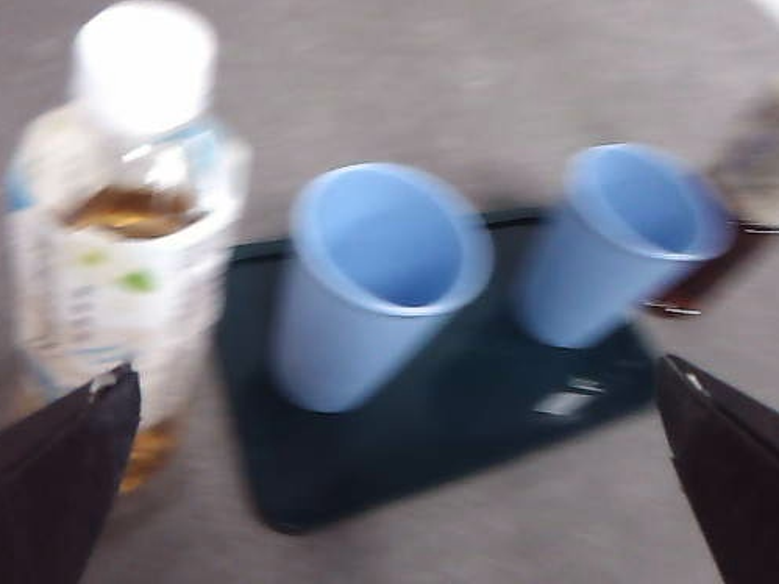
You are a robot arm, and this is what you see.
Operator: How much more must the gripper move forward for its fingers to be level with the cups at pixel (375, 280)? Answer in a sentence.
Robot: I'd say 22.5 centimeters.
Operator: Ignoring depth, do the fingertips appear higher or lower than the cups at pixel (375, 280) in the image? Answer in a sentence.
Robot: The fingertips are lower in the image.
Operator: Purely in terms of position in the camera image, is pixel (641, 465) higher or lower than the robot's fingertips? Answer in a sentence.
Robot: Pixel (641, 465) is lower in the camera image.
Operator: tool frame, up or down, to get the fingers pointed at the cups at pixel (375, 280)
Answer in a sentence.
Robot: Move down.
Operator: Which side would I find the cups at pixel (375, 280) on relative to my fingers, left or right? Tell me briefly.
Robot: Left, as far as I can tell.
